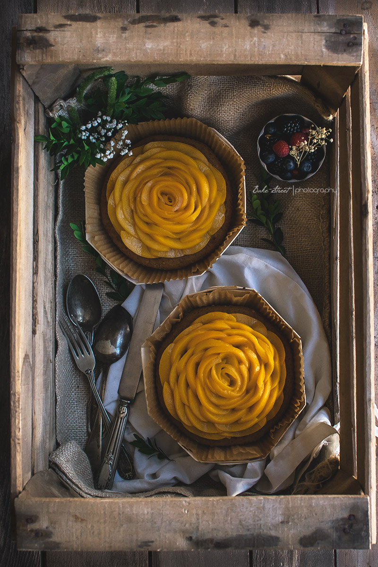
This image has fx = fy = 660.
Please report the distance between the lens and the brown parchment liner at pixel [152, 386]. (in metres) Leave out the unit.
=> 0.730
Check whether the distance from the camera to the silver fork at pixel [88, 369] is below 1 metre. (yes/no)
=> yes
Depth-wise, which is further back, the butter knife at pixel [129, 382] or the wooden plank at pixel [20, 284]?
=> butter knife
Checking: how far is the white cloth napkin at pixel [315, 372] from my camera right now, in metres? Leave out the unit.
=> 0.741
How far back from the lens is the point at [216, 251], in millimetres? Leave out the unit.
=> 740
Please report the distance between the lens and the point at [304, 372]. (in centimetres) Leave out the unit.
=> 73.5
